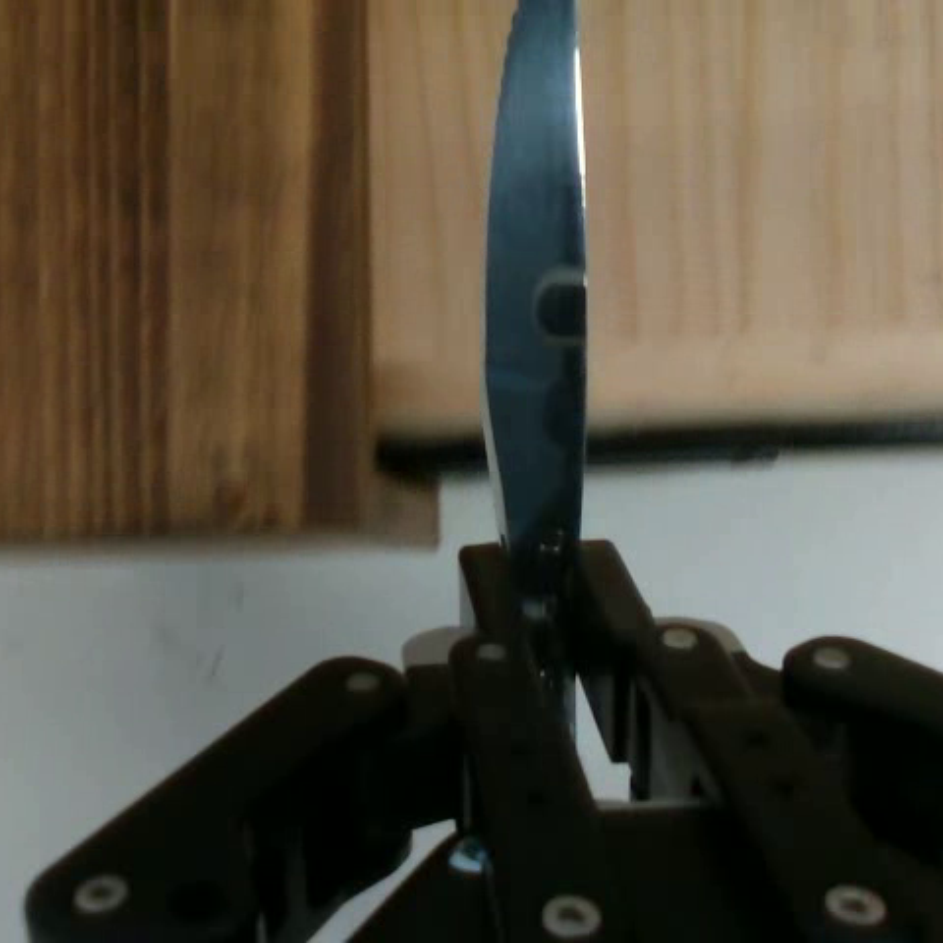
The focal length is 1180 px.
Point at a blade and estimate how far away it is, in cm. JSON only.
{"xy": [535, 279], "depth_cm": 17.5}
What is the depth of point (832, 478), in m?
0.388
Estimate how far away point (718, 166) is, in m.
0.370
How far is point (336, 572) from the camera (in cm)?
41.6
